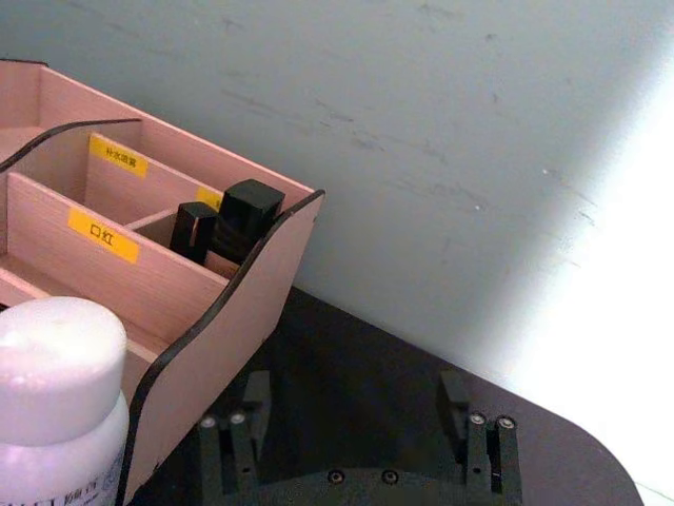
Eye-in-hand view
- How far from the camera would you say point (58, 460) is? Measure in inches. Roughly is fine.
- about 4 in
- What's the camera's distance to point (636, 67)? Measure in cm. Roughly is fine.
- about 31 cm
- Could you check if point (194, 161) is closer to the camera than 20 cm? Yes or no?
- no
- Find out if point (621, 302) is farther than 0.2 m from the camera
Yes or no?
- yes
